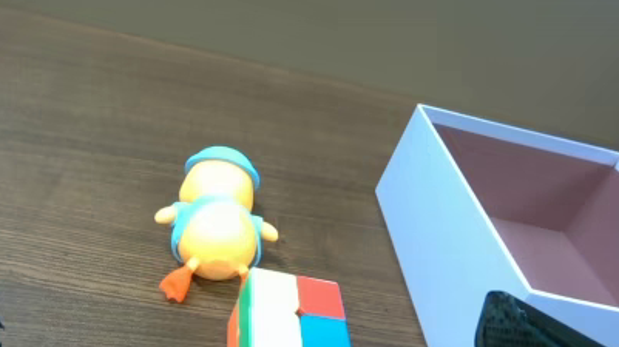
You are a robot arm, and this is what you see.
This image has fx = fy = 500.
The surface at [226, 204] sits 0.30 m from the camera.
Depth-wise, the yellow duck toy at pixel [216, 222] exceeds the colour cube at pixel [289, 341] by 0.06 m.
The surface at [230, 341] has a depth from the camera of 0.27 m.
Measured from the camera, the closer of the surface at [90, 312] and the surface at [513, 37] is the surface at [90, 312].
